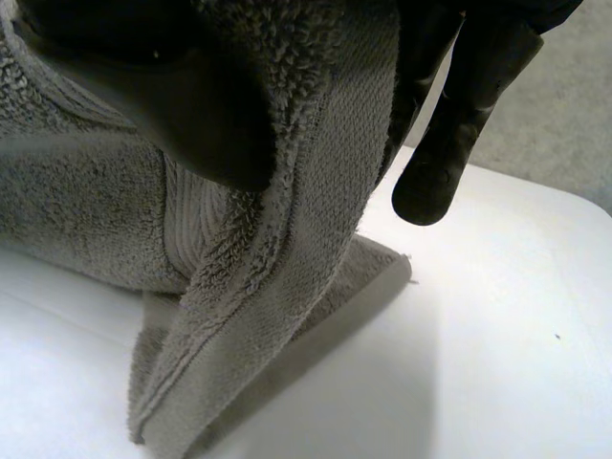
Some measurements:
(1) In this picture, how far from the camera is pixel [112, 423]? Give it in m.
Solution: about 0.155 m
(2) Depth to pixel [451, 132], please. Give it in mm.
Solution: about 115 mm
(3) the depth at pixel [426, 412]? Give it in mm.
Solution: about 189 mm
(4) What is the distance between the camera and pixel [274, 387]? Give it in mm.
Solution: about 184 mm
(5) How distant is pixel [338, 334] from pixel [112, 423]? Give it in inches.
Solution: about 4.8 in
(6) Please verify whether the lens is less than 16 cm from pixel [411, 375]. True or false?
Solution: false
